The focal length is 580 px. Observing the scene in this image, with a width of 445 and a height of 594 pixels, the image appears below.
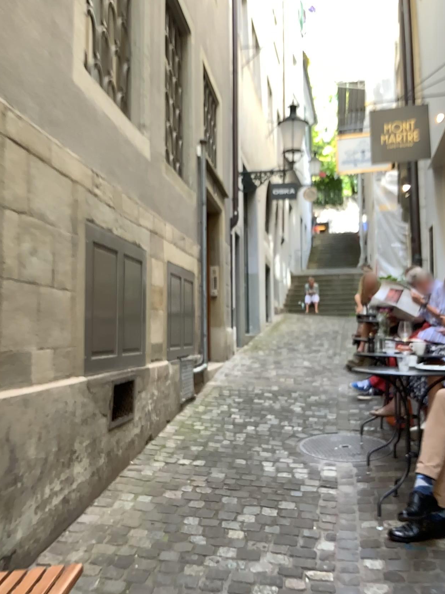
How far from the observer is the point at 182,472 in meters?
3.76

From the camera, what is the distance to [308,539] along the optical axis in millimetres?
2835

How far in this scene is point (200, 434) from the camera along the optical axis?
4.63 meters

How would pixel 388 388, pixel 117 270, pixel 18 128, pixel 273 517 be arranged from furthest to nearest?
pixel 388 388
pixel 117 270
pixel 273 517
pixel 18 128

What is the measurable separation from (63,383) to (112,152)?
162cm

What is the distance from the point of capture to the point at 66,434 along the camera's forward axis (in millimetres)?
2927

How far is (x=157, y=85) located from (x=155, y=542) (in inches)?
134

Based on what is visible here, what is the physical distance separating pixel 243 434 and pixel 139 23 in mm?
3322

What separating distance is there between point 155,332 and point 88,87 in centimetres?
198

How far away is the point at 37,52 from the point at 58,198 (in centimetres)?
69

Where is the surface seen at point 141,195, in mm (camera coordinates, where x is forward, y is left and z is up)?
(4396, 613, 770)

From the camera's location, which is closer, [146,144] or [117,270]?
[117,270]

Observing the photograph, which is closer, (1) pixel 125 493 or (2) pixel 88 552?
(2) pixel 88 552

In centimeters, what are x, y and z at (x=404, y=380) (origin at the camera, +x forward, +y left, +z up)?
(400, -124, -57)

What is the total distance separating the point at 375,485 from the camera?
3484 mm

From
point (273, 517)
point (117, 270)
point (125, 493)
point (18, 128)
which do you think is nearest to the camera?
point (18, 128)

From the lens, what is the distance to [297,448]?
4267 mm

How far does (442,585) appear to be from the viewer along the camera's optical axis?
7.84 feet

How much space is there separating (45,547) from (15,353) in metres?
0.91

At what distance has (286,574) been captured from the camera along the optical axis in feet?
8.26

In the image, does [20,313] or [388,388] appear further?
[388,388]

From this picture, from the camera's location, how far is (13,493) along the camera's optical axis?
241cm

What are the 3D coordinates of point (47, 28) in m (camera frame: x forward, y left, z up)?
(2.83, 0.86, 1.32)
